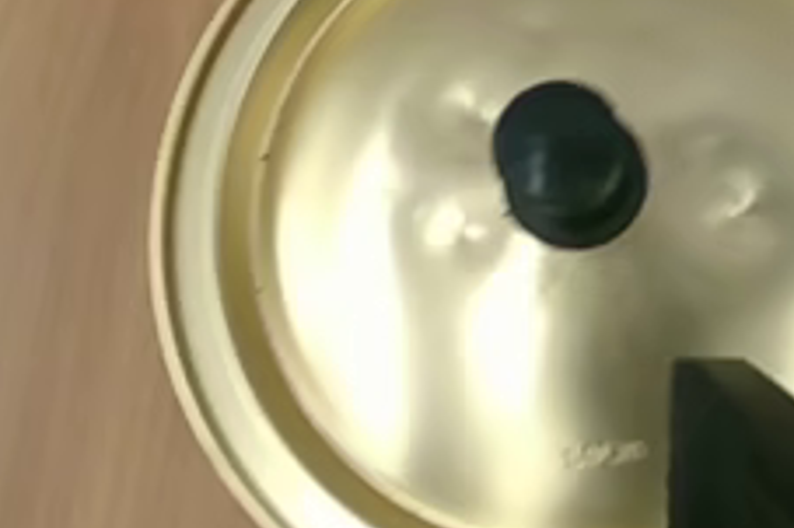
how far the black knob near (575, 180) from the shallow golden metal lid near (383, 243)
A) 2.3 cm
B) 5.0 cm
B

